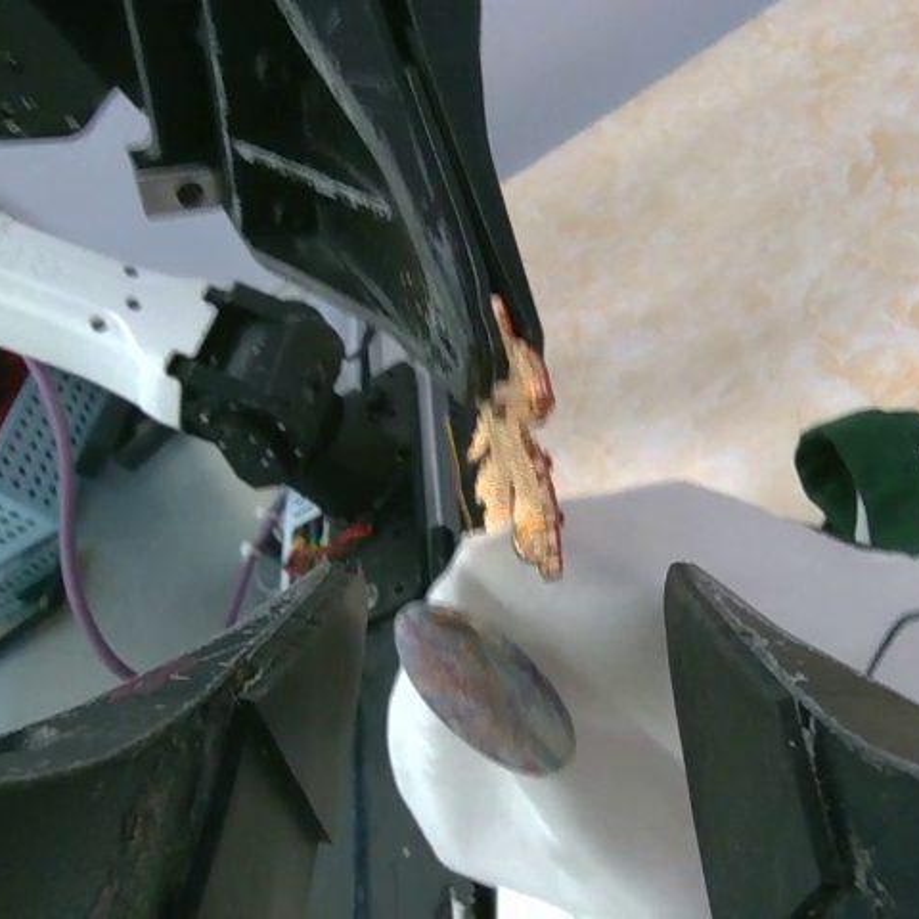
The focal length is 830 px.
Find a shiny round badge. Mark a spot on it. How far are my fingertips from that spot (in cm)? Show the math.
Where the fingertips would meet: at (508, 580), depth ~ 14.9 cm
Shiny round badge: at (477, 678), depth ~ 14.6 cm
Forward = object depth - fingertip depth = 14.6 - 14.9 = -0.3 cm
Right of the fingertips ~ -0.5 cm
Down from the fingertips ~ 1.7 cm
Straight-line distance = sqrt(forward**2 + right**2 + down**2) = sqrt((-0.3)**2 + (-0.5)**2 + 1.7**2) = 1.8 cm
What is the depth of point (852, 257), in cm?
42.3
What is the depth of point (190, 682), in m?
0.089
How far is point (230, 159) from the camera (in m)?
0.172
